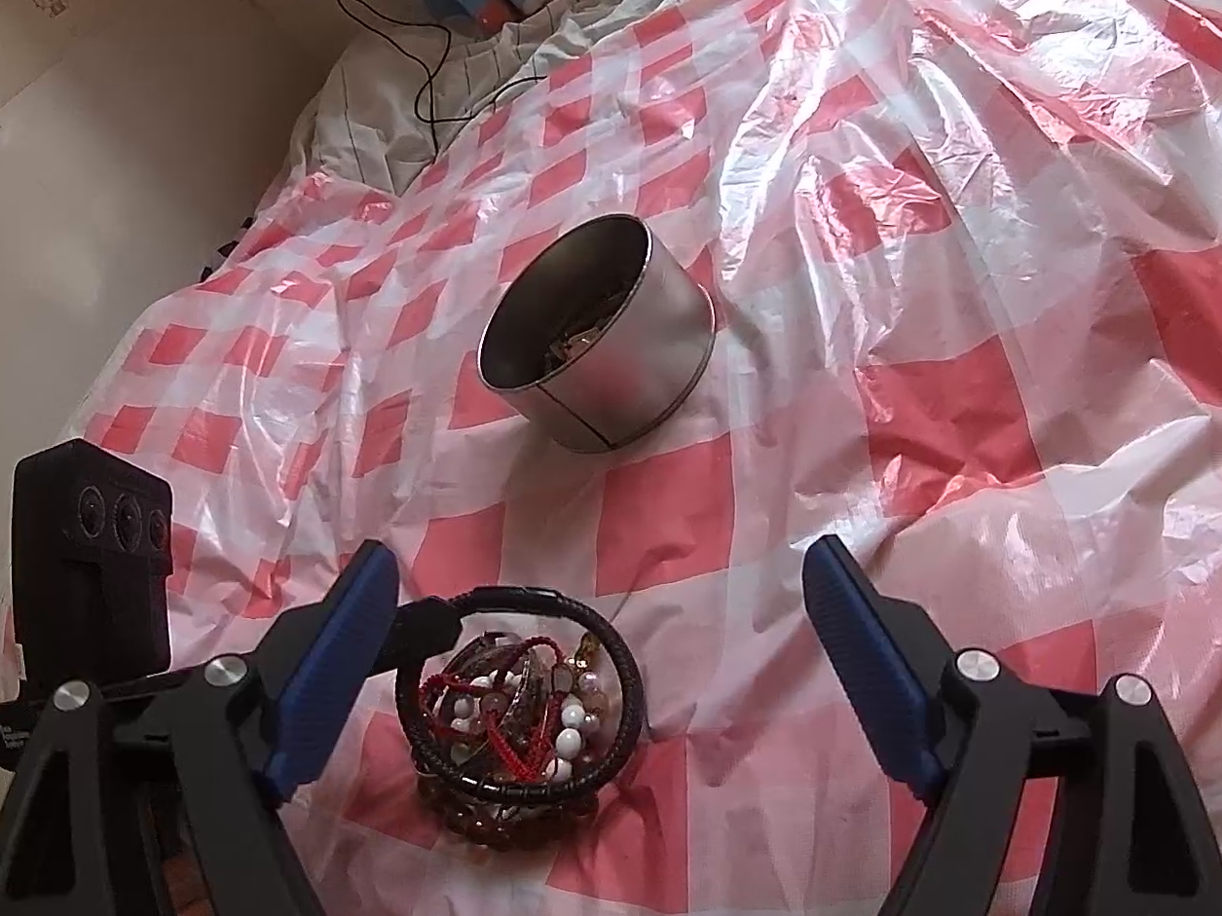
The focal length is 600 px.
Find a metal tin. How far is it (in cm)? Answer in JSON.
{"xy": [638, 325], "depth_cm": 22.6}
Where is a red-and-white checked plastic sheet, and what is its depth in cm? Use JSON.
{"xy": [1012, 171], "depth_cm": 18.0}
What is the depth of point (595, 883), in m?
0.133
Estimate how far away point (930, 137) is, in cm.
22.1
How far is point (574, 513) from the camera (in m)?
0.243
